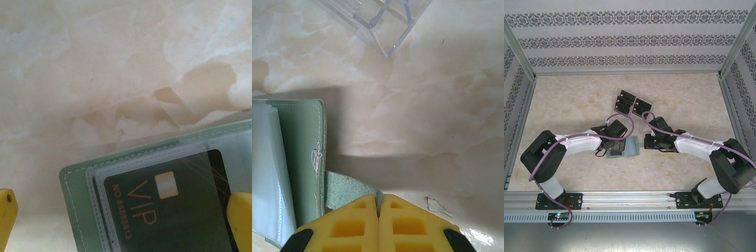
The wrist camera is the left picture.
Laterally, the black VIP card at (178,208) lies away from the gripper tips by 2.4 cm right.
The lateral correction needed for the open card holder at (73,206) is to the left.
